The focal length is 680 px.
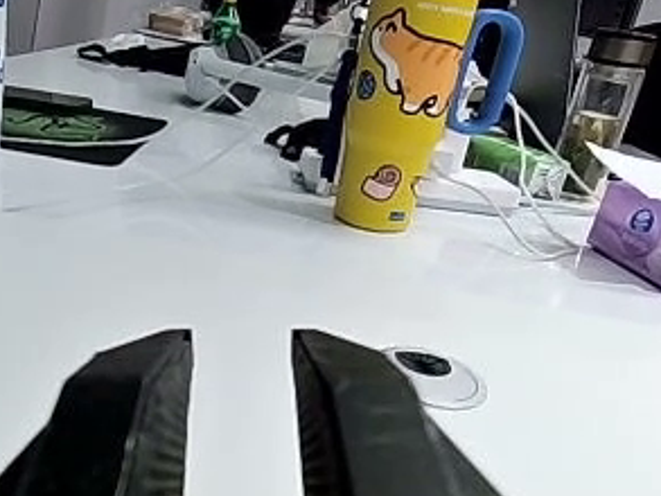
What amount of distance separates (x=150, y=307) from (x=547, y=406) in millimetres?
211

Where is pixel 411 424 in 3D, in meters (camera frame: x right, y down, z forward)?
(0.008, 0.018, 0.071)

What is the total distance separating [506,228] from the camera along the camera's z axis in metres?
0.683

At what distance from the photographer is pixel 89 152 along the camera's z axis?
2.201 feet

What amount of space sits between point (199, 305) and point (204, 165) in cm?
35.1

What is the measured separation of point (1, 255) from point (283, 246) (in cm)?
20.3

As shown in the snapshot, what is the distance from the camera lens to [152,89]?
1.123 meters

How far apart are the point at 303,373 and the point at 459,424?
0.809ft

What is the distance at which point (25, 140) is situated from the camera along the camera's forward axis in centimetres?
66.3

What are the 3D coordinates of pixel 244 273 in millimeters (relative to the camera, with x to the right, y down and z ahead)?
(-56, 17, 441)

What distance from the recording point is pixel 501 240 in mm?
644

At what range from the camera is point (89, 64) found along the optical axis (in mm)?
1243

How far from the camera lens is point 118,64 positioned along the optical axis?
4.319 feet

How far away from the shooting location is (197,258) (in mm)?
451

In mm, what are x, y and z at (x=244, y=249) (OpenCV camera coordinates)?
(-62, 1, 490)

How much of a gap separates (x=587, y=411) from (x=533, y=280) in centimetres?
20.1

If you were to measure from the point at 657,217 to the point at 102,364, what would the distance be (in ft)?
1.967

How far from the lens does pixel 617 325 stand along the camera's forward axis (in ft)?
1.601
